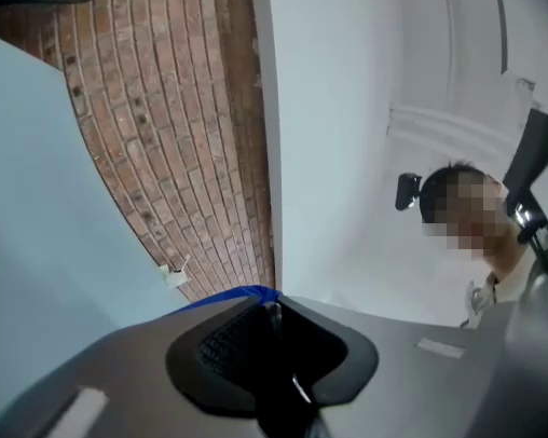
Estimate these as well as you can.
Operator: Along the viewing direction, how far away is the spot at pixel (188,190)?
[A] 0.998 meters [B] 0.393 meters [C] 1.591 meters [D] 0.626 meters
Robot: [D] 0.626 meters
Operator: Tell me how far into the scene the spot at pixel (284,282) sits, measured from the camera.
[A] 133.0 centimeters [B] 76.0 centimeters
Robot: [A] 133.0 centimeters
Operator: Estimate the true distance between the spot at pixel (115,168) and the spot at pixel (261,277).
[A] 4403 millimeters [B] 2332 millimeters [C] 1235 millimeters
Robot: [C] 1235 millimeters
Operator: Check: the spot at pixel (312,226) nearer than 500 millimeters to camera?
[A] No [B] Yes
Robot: [A] No
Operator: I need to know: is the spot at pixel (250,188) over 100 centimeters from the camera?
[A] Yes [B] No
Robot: [B] No
